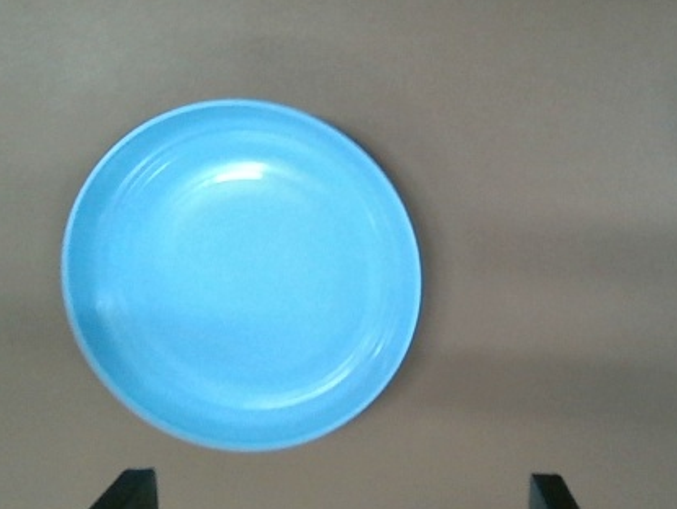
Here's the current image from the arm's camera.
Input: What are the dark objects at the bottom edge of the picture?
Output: The tips of the gripper's fingers
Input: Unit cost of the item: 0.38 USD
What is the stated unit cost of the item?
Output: 0.38 USD
Input: How far away from the viewer does point 310,41 sit in mm? Roughly is fine.
Output: 353 mm
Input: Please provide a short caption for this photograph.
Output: Empty blue plate on a plain surface
Input: Find the distance between the blue plate seen at 243,273 and point 529,185. Use mm. Roughly is fine.
Output: 172 mm
Input: Tell me the distance between the camera and the blue plate seen at 243,273. Use mm. Roughly is fine.
Output: 372 mm
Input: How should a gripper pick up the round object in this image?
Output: Grasp it gently by the rim
